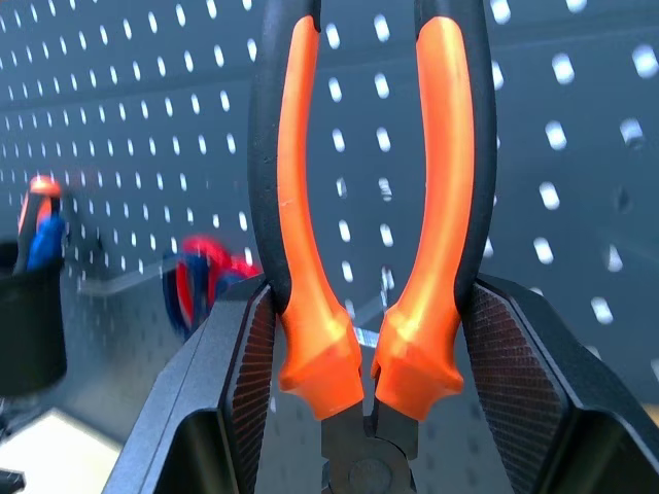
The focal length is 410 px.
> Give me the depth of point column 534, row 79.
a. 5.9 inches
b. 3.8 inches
a
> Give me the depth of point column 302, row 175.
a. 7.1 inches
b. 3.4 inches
b
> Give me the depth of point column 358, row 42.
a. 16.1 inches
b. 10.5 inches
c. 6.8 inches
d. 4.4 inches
c
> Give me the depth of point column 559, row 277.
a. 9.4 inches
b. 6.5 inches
b
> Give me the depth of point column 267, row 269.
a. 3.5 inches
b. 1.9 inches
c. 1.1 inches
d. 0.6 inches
a
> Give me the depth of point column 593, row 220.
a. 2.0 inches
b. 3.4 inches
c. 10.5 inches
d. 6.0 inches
d
